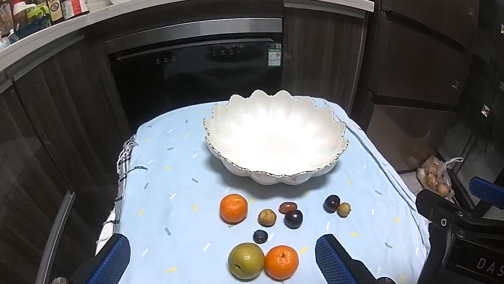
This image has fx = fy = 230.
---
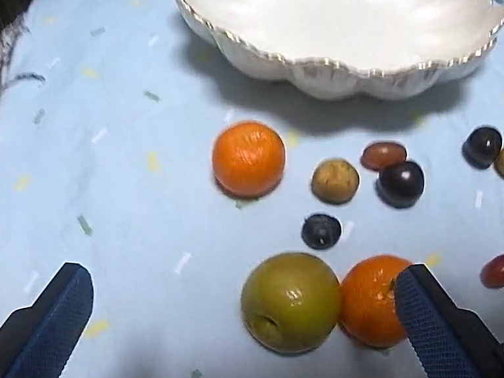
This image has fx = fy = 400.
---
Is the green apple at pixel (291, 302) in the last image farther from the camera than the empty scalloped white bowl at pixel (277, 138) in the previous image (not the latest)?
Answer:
nope
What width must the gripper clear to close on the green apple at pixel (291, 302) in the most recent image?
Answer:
around 4.6 centimeters
